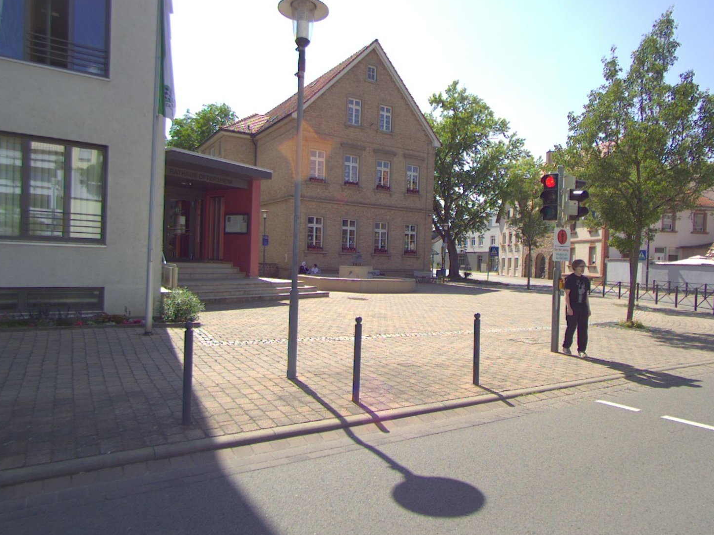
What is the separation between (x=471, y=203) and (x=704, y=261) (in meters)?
16.5

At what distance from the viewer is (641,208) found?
41.4 feet

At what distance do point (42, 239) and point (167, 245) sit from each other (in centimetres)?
1188

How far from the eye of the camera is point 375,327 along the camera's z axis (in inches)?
400

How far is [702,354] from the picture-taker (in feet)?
29.1

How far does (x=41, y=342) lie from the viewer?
7027 millimetres

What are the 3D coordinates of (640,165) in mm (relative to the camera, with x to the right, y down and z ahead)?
(8516, -2940, 14503)

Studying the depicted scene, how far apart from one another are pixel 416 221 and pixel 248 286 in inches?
857

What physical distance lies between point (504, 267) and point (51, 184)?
6334cm

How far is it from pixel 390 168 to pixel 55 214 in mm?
25806

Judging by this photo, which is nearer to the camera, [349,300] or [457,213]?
[349,300]

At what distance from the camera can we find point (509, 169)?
1581 inches

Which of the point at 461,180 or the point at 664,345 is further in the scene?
the point at 461,180

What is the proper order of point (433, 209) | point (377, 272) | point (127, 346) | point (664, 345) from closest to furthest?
1. point (127, 346)
2. point (664, 345)
3. point (377, 272)
4. point (433, 209)

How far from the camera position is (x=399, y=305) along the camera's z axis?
1507cm

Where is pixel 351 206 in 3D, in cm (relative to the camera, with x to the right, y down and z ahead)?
(-36, -389, 3202)

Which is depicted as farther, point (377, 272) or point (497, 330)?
point (377, 272)

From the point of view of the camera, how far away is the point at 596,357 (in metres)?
8.01

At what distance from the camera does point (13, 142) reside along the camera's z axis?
944 centimetres

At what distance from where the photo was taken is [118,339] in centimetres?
761

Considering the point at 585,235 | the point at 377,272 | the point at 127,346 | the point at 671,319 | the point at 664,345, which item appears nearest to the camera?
the point at 127,346

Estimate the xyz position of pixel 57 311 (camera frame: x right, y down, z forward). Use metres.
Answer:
(-5.83, 0.82, 9.44)

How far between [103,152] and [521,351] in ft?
29.1
